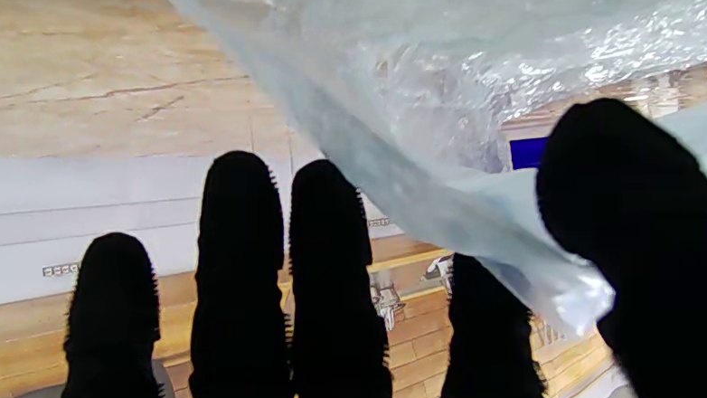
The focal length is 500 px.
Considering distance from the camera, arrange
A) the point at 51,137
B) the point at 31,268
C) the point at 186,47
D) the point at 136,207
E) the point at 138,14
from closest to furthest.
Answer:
the point at 138,14, the point at 186,47, the point at 51,137, the point at 31,268, the point at 136,207

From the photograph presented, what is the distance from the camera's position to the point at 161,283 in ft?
1.637

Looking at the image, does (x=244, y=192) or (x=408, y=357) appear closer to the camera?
(x=244, y=192)

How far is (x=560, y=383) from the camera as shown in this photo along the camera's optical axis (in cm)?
90.4

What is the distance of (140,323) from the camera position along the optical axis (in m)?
0.109

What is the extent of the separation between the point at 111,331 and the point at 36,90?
0.168m

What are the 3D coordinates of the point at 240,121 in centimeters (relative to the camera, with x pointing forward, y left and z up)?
(34.7, 8.0, 5.4)

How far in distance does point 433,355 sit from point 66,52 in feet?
2.130

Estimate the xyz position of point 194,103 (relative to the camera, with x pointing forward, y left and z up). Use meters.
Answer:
(0.278, 0.090, 0.054)

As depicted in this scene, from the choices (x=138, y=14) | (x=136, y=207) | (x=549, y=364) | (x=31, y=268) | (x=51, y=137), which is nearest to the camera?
(x=138, y=14)

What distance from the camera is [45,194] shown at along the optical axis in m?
0.431

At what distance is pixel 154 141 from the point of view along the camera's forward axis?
0.386 m

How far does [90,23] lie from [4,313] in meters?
0.369

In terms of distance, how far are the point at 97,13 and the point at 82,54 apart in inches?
1.51

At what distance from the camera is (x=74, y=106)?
0.256 metres

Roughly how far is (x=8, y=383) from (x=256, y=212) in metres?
0.422

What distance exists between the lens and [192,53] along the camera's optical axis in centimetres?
19.6

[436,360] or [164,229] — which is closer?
[164,229]

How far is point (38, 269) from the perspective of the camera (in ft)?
1.405

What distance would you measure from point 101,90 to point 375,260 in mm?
495

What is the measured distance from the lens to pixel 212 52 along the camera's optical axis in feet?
0.643

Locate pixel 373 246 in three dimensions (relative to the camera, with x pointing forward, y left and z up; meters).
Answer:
(0.688, -0.028, -0.067)

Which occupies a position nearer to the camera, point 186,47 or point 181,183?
point 186,47
